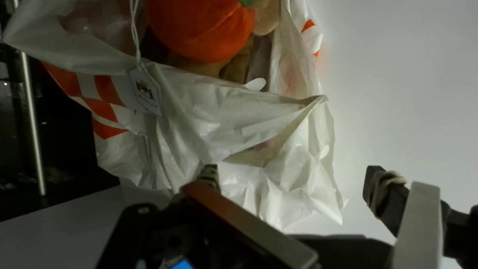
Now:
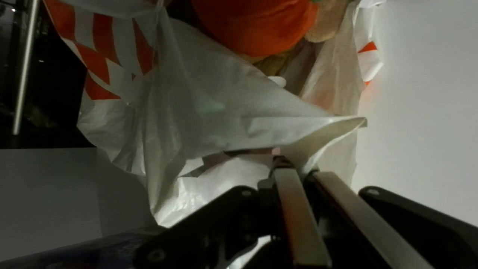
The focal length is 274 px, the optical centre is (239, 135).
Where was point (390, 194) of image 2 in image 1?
on the gripper
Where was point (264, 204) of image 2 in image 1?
on the gripper
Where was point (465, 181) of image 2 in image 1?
[421, 106]
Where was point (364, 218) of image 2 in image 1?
on the gripper
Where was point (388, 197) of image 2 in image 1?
on the gripper
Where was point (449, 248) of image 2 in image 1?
on the gripper
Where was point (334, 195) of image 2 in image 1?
on the gripper
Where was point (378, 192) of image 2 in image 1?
on the gripper
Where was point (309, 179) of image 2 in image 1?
on the gripper
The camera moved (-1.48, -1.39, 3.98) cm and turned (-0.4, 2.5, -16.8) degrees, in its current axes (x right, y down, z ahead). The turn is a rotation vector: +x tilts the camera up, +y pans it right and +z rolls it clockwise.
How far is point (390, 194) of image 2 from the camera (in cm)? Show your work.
In image 1: it moves with the camera, so can't triangulate
Depth by eye ≈ 12.1 cm
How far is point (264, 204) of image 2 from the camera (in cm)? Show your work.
In image 1: it moves with the camera, so can't triangulate
Depth by eye ≈ 12.0 cm
